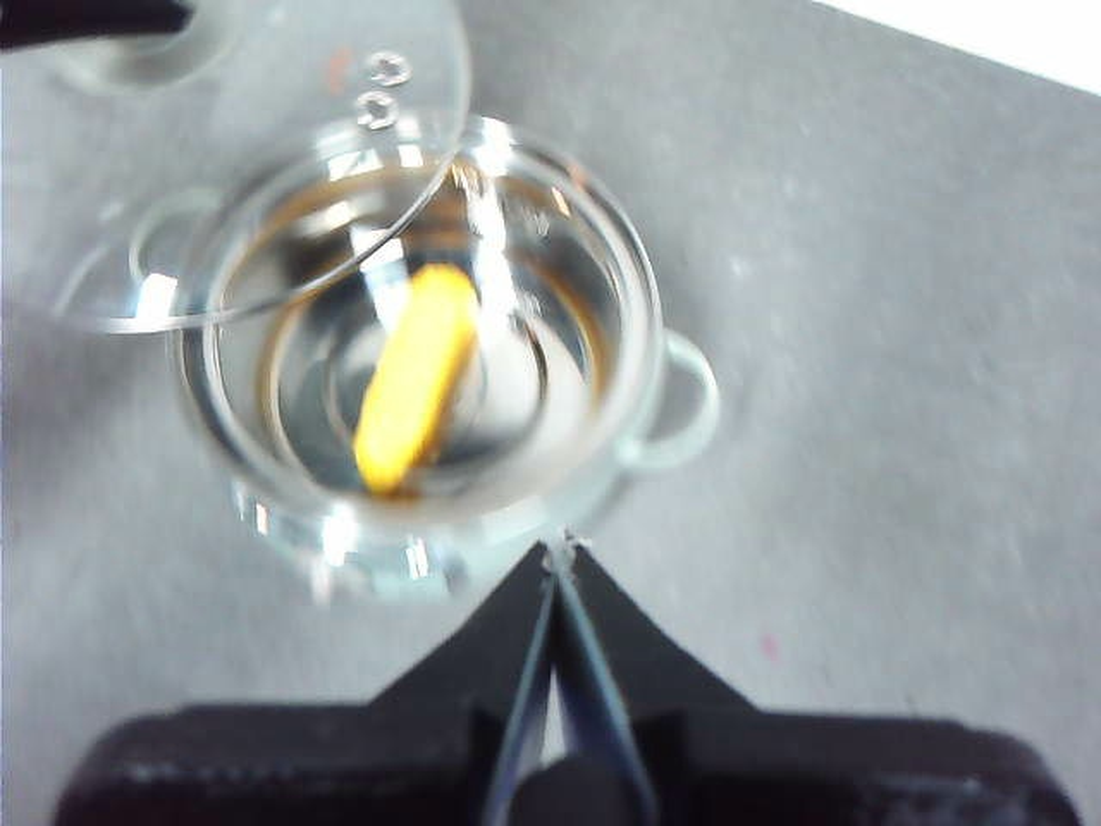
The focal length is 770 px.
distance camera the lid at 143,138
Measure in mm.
About 569 millimeters from the camera.
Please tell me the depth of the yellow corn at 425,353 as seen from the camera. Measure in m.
Depth: 0.411 meters.
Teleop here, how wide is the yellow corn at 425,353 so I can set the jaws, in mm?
roughly 41 millimeters
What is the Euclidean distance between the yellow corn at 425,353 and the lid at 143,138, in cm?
Looks like 32.9 centimeters.
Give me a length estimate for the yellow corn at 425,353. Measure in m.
Best guess, 0.132 meters.
